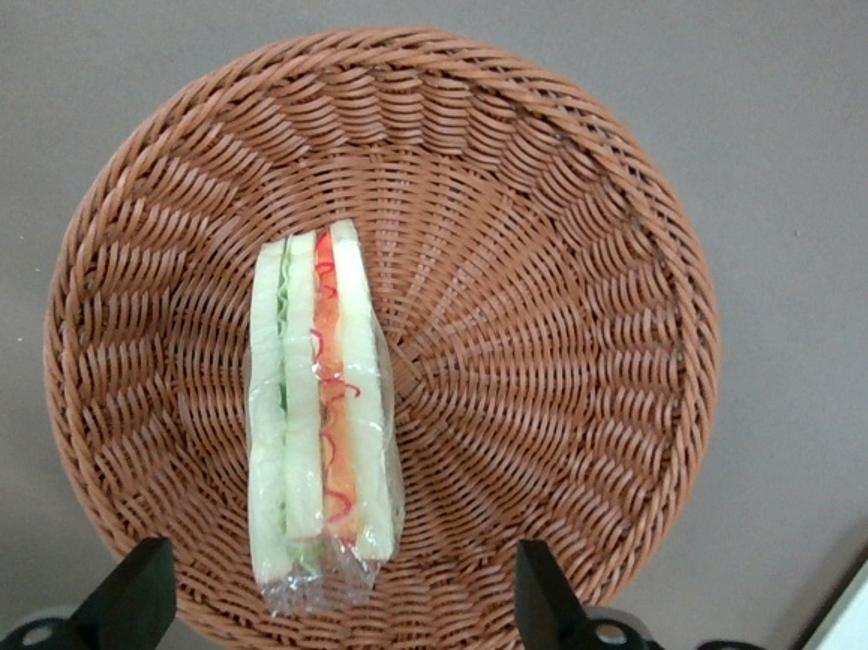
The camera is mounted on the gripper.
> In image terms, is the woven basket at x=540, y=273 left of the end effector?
No.
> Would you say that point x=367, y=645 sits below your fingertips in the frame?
Yes.
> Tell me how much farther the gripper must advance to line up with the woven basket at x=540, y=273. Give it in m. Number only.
0.131
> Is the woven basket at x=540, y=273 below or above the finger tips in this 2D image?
Above.
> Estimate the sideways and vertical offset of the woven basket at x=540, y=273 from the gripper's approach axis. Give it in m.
0.085 right, 0.075 up
